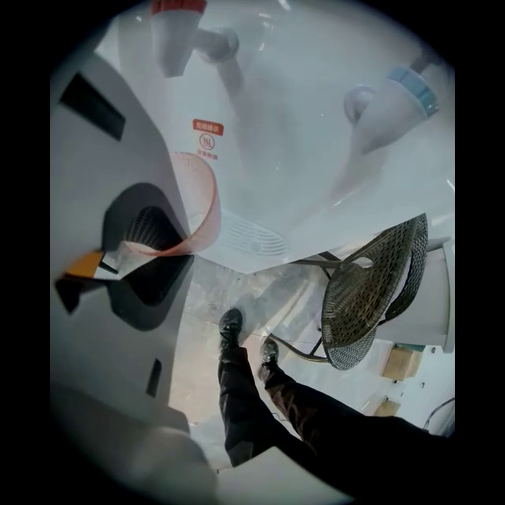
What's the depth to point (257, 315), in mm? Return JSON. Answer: {"value_mm": 618}
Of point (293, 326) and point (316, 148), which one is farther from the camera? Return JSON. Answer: {"value": "point (293, 326)"}
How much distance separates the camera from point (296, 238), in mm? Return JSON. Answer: {"value_mm": 192}
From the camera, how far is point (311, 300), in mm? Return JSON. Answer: {"value_mm": 727}
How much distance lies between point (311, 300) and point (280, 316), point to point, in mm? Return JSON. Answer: {"value_mm": 250}
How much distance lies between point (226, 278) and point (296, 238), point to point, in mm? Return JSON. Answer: {"value_mm": 511}
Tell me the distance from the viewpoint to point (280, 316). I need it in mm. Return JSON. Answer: {"value_mm": 650}
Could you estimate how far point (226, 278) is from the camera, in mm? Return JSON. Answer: {"value_mm": 626}
